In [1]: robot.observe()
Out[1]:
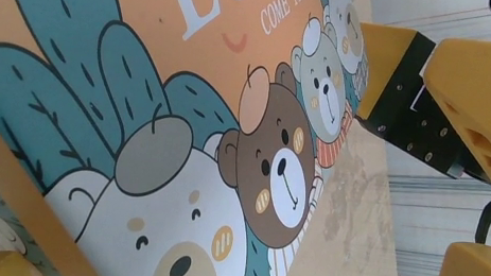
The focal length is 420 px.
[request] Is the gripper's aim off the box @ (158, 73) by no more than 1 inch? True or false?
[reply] false
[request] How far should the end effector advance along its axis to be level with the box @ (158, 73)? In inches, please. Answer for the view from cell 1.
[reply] 0.3
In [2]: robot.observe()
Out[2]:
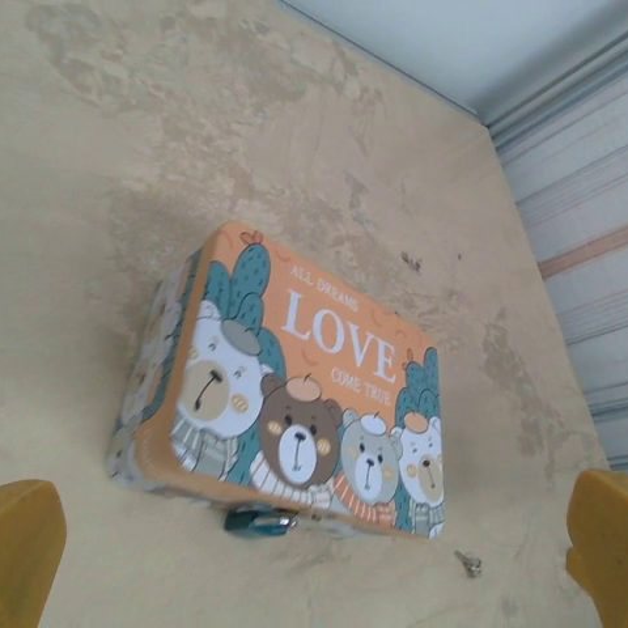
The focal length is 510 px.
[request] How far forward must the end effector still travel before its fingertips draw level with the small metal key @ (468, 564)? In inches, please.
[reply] 8.0
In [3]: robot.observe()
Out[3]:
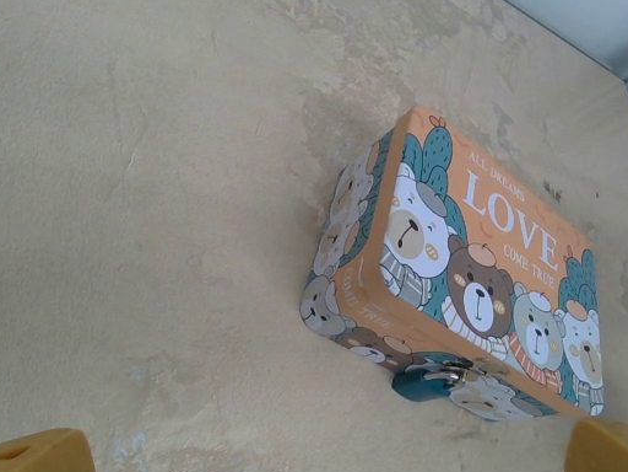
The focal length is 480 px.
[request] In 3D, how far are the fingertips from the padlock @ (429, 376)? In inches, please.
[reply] 7.3
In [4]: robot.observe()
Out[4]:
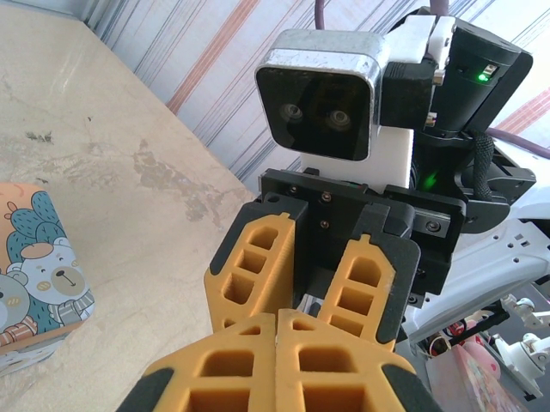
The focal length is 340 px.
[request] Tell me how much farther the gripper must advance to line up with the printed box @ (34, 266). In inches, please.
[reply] 4.8
